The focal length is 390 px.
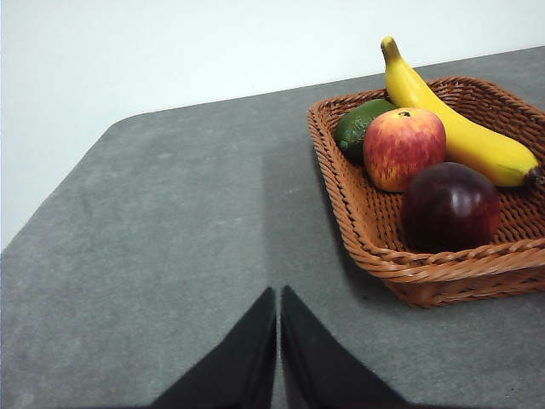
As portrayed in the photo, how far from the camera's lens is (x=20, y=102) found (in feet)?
2.249

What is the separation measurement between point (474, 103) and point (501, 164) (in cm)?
13.5

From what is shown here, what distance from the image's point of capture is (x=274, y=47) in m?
0.670

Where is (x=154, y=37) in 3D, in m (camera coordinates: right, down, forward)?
(-0.207, -0.280, 0.647)

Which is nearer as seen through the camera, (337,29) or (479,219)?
(479,219)

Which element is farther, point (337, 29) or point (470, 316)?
point (337, 29)

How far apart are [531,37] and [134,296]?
787mm

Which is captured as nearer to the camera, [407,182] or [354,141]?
[407,182]

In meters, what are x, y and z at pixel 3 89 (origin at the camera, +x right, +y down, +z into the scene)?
(-0.477, -0.201, 0.670)

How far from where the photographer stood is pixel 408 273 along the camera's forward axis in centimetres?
20.3

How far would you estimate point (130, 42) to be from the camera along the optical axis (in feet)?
2.127

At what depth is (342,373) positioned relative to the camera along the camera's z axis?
7.5 cm

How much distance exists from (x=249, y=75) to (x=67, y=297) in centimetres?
49.9

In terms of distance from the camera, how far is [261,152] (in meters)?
0.497

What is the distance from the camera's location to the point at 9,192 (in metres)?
0.771

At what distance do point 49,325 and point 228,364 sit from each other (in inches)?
10.85

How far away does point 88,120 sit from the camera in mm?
712

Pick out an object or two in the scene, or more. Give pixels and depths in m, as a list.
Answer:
- red apple (404, 147): 0.314 m
